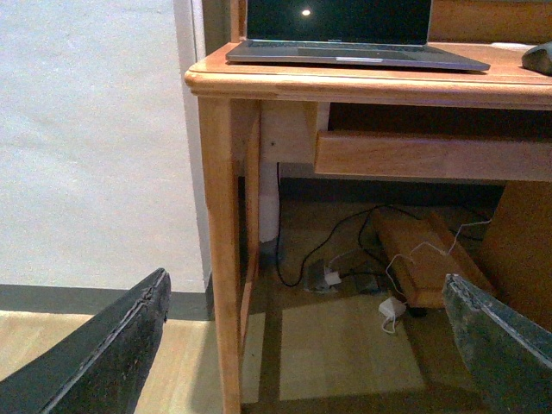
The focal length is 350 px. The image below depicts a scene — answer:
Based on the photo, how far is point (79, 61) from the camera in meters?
0.610

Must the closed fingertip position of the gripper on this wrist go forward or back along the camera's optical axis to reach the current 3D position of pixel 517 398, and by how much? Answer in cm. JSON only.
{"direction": "back", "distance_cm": 2.7}

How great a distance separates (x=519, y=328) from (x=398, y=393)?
87.5cm

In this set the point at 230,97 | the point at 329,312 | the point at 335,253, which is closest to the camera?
the point at 230,97

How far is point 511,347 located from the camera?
2.97 inches

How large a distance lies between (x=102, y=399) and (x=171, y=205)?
73.2 centimetres

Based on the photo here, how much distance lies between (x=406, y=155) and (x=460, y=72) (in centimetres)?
11.4

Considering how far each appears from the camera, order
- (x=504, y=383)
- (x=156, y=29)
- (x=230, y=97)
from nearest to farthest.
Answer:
(x=504, y=383), (x=230, y=97), (x=156, y=29)

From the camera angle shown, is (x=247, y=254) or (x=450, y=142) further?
(x=247, y=254)

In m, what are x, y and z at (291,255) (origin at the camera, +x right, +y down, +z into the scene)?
(0.058, 0.157, 1.242)

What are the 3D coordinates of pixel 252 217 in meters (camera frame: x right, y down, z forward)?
(-0.069, 0.017, 1.018)

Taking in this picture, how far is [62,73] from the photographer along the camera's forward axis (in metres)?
0.620

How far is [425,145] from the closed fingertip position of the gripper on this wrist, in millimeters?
319

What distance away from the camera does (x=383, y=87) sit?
33.7cm

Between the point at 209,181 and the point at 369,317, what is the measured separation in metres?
0.767

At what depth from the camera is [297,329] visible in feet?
3.163

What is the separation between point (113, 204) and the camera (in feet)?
2.522

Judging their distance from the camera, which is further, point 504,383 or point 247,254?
point 247,254

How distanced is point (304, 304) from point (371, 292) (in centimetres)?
22.2

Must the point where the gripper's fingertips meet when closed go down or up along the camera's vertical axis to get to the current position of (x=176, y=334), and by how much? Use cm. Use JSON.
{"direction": "down", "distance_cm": 30.8}

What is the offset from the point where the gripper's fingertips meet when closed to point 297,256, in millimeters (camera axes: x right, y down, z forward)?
(71, 139, 1136)

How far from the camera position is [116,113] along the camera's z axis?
2.164 feet

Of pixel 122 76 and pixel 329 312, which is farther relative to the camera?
pixel 329 312

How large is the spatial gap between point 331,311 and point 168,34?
0.820 meters

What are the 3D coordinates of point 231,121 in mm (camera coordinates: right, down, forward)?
(-49, -101, 383)

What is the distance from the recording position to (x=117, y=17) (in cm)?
57.6

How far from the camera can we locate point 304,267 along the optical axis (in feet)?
3.886
